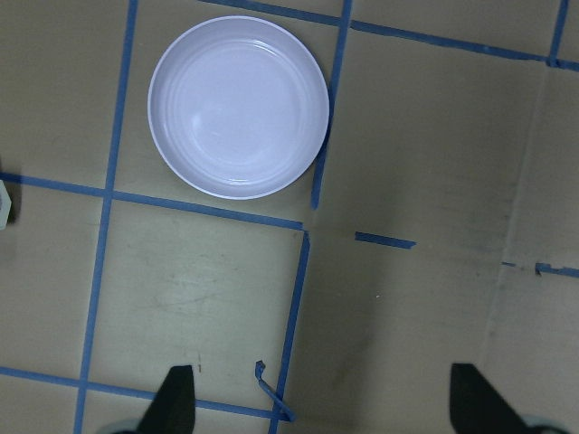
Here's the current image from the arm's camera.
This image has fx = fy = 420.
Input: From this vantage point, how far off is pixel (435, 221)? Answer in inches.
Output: 20.0 inches
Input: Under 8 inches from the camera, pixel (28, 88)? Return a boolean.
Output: false
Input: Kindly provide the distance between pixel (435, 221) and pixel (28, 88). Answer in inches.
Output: 19.8 inches
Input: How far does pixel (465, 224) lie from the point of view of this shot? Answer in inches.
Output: 20.0 inches
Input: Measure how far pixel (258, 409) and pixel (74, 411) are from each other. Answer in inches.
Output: 9.0 inches
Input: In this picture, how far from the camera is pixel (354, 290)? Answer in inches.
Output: 20.2 inches
